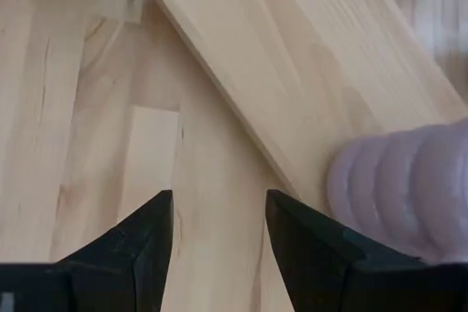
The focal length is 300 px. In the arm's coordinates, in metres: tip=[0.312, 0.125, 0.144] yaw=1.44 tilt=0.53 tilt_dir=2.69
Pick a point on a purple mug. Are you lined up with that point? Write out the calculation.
Purple mug: at (408, 184)
Where the gripper would land: (175, 195)
Offset right in the picture ~ 0.118 m
Offset up in the picture ~ 0.007 m
Picture right, in the arm's axes = (cos(yaw), sin(yaw)) = (cos(1.44), sin(1.44)) = (0.130, 0.991)
Picture up, in the arm's axes = (-sin(yaw), cos(yaw)) = (-0.991, 0.130)
Move = offset right * picture right + offset up * picture up = 0.118 * (0.130, 0.991) + 0.007 * (-0.991, 0.130) = (0.008, 0.118) m
New position = tip + move = (0.312, 0.125) + (0.008, 0.118) = (0.320, 0.243) m
Distance to move = sqrt(0.008**2 + 0.118**2) = 0.118 m
Lined up (within 0.02 m)? 0.118 >= 0.02, so no
